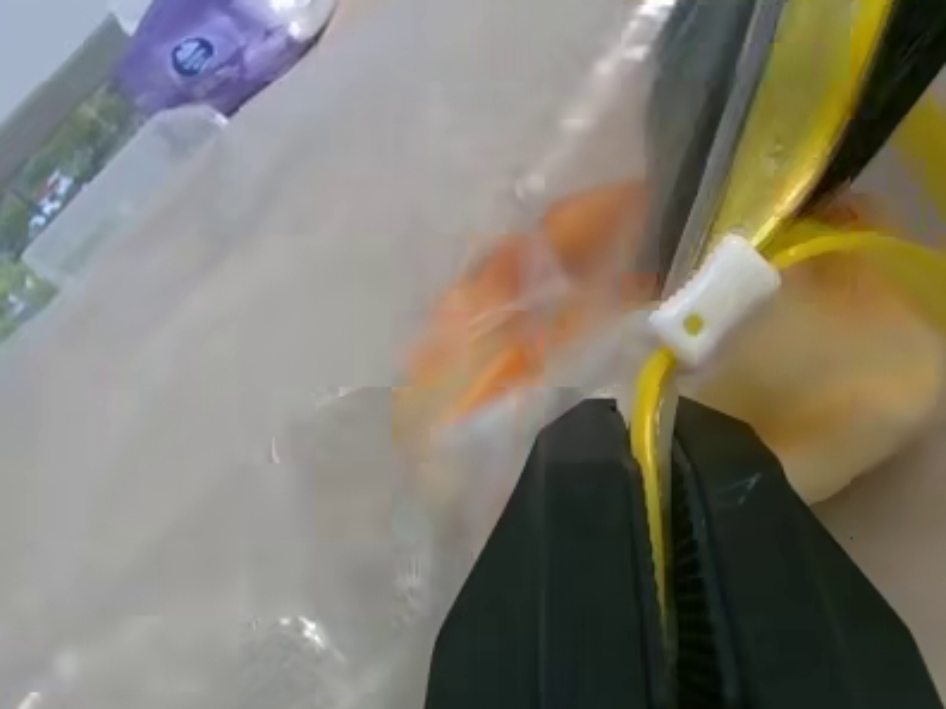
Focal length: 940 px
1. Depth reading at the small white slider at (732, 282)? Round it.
9 cm
